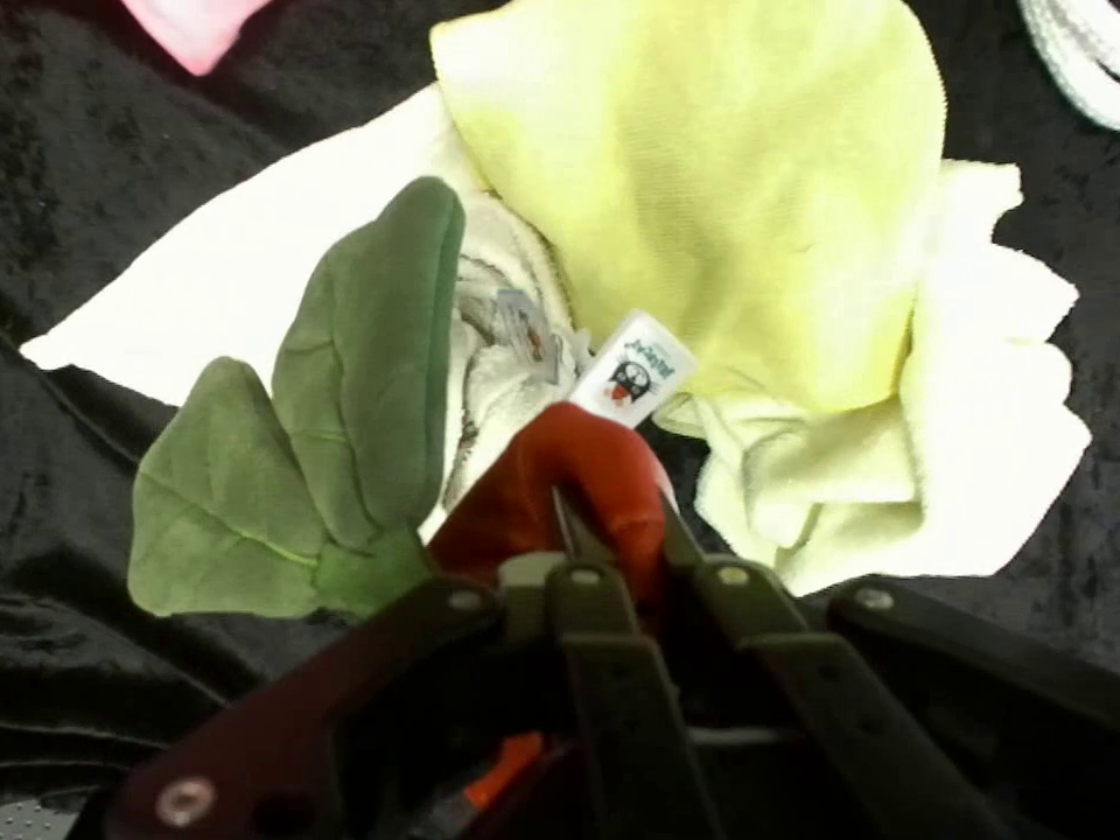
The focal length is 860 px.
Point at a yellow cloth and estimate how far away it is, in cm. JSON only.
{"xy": [702, 132], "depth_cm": 27.8}
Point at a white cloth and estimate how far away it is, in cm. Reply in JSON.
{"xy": [904, 488], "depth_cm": 29.9}
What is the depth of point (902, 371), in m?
0.316
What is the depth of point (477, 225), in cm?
32.2
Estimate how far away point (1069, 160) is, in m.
0.337
